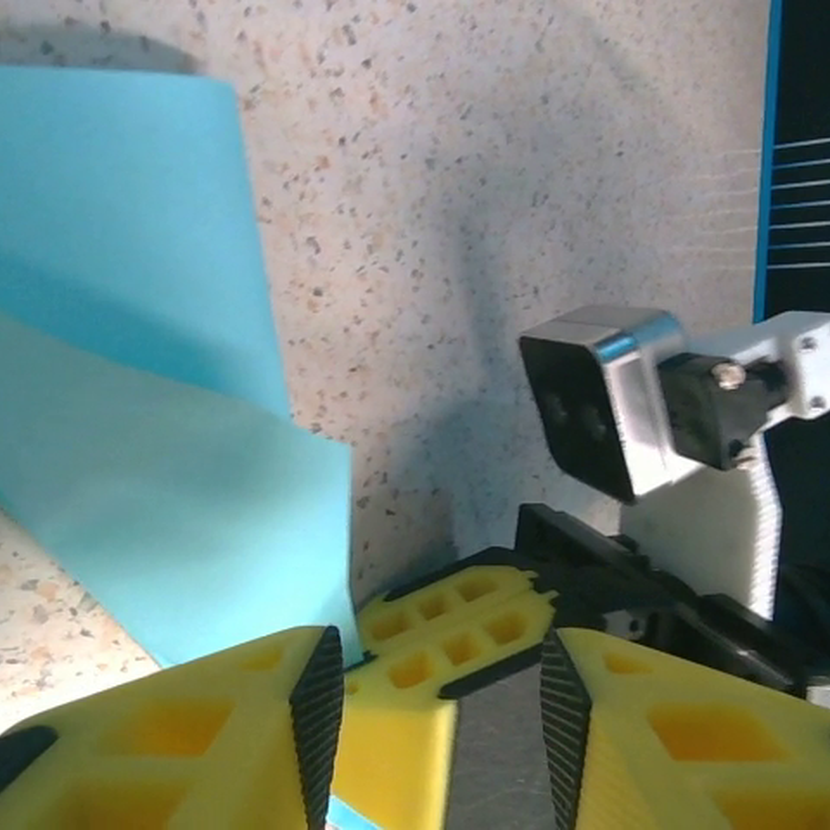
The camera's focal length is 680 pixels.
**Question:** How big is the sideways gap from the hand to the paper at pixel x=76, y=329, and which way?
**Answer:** left: 6.1 centimeters

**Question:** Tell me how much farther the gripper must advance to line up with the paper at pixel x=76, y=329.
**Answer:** about 3.8 centimeters

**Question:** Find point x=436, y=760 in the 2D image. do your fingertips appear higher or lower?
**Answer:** higher

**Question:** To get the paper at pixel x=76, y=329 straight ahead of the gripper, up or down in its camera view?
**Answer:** up

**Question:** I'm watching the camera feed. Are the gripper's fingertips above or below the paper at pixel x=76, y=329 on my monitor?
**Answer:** below

